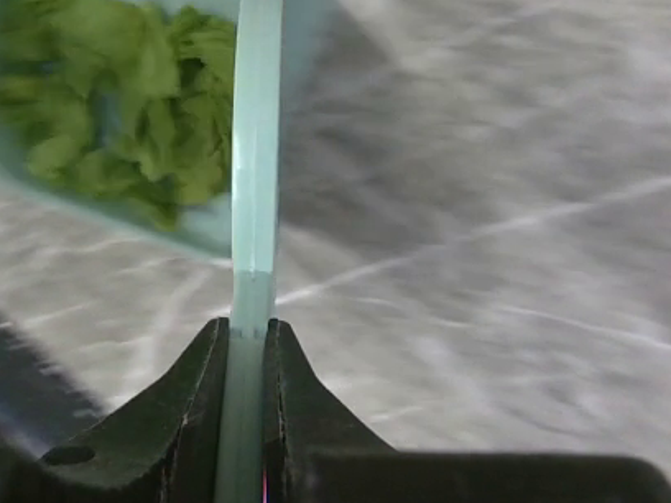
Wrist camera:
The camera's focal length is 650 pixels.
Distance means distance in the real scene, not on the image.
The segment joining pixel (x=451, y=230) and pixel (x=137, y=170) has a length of 13.5cm.
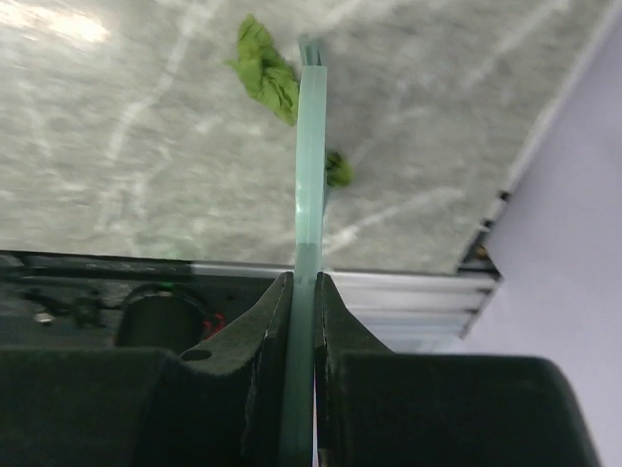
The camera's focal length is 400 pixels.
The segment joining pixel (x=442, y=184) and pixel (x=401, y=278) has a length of 9.8cm.
